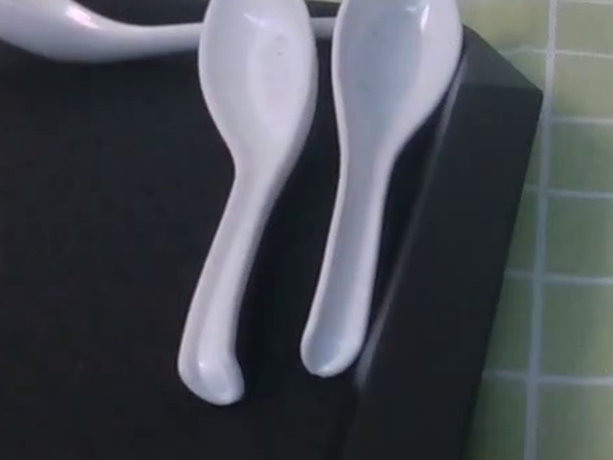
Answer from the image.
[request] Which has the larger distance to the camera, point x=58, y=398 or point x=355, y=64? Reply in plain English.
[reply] It's point x=355, y=64.
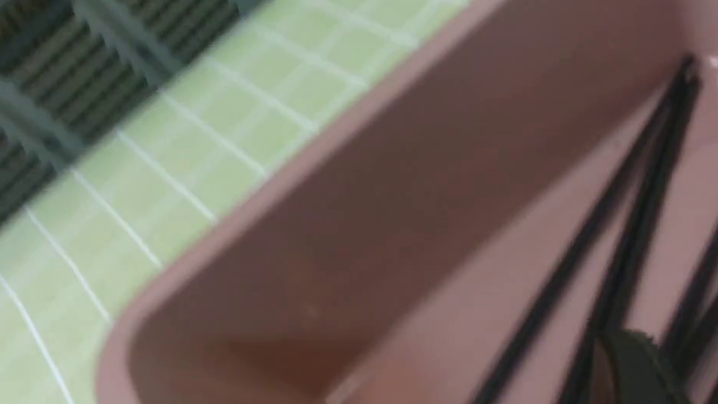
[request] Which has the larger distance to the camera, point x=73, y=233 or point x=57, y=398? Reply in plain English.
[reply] It's point x=73, y=233.
